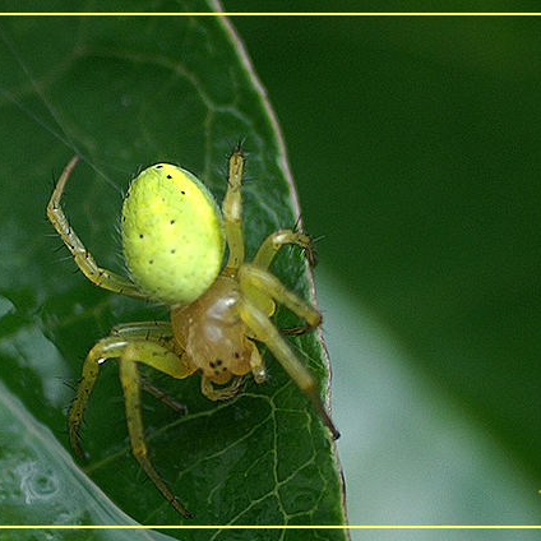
Input: From the camera, how far is the green spider (m)? Answer in JSON.
Output: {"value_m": 0.047}
Input: Tell me if the green spider would slide into a 0.02 m opening without touching the sides. Answer in JSON.
Output: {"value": true}
Input: how long is the green spider actually, not in the image
(in m) Answer in JSON.
Output: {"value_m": 0.010}
